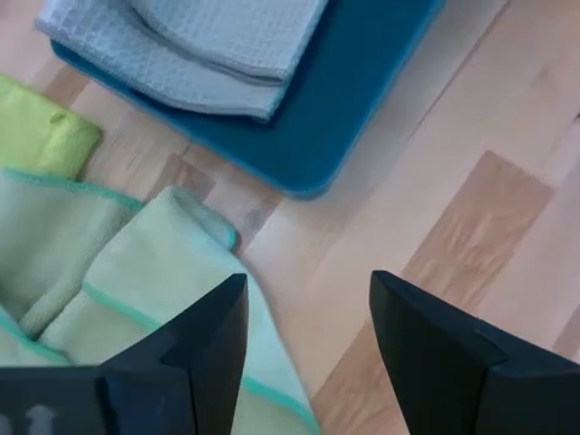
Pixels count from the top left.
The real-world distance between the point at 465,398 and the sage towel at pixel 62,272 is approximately 25.8 cm.
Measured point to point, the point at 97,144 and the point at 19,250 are 9.1 cm apart.
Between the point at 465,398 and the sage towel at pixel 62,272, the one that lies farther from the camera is the sage towel at pixel 62,272.
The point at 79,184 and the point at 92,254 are 5.3 cm apart.
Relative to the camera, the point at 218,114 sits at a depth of 27.2 cm.
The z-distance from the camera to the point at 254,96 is 25.6 cm.
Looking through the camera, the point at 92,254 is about 24.6 cm away.
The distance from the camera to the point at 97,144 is 27.8 cm.
